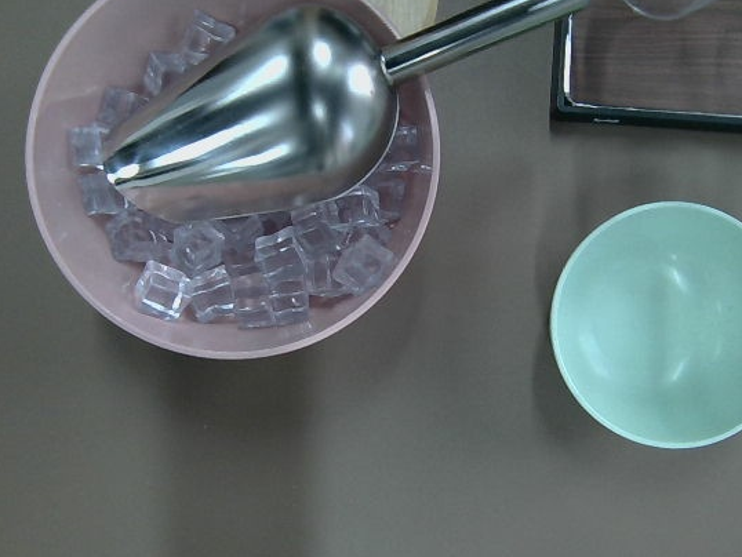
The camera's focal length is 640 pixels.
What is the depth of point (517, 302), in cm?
40.5
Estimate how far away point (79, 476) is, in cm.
39.5
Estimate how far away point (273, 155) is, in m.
0.30
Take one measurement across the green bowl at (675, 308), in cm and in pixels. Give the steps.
Actual size ~ 13.6 cm
Opposite edges: (619, 434), (728, 215)
Size in the image = sqrt((728 - 619)**2 + (434 - 215)**2) = 245 px
